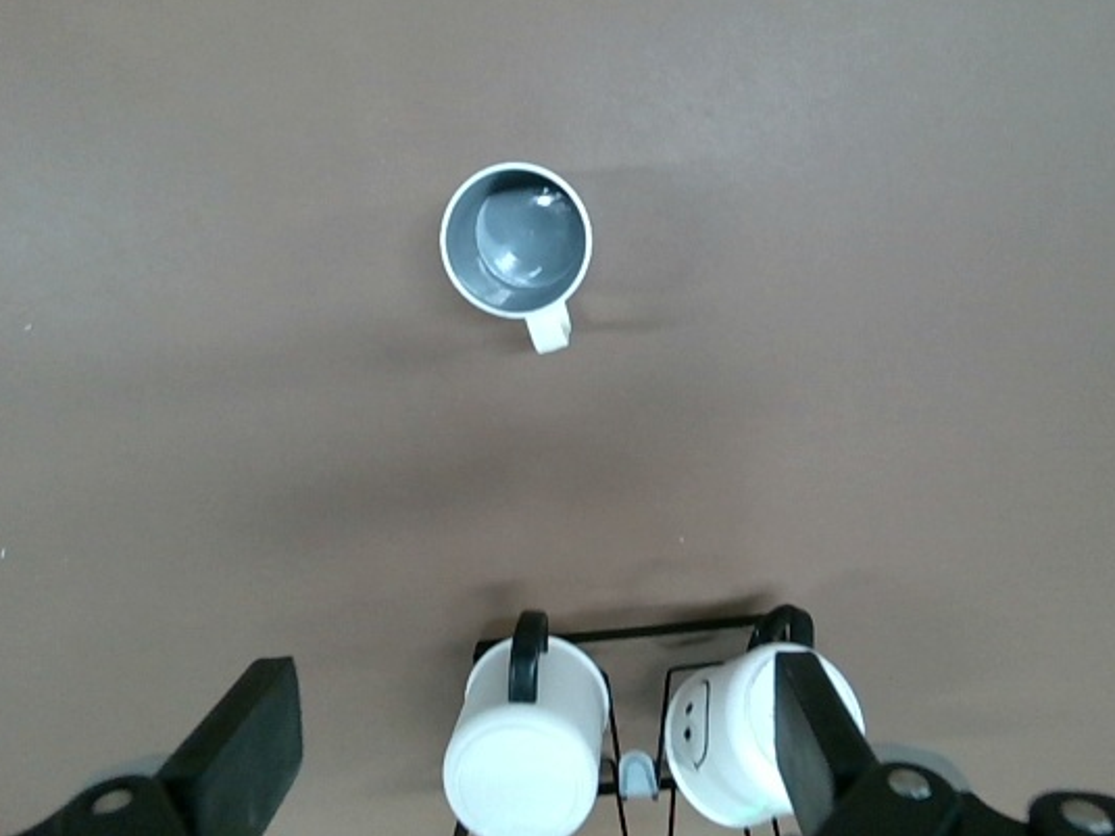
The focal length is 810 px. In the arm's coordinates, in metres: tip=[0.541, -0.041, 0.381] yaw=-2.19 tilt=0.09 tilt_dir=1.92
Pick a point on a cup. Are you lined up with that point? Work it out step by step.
Cup: at (524, 751)
Where the gripper would land: (596, 356)
Offset right in the picture ≈ -0.038 m
Offset up in the picture ≈ -0.194 m
Picture right, in the arm's axes = (cos(yaw), sin(yaw)) = (cos(-2.19), sin(-2.19)) = (-0.580, -0.814)
Picture up, in the arm's axes = (-sin(yaw), cos(yaw)) = (0.814, -0.580)
Move = offset right * picture right + offset up * picture up = -0.038 * (-0.580, -0.814) + (-0.194) * (0.814, -0.580) = (-0.136, 0.143) m
New position = tip + move = (0.541, -0.041) + (-0.136, 0.143) = (0.405, 0.102) m
Distance to move = sqrt((-0.136)^2 + 0.143^2) = 0.197 m
Lined up (within 0.02 m)? 0.197 >= 0.02, so no
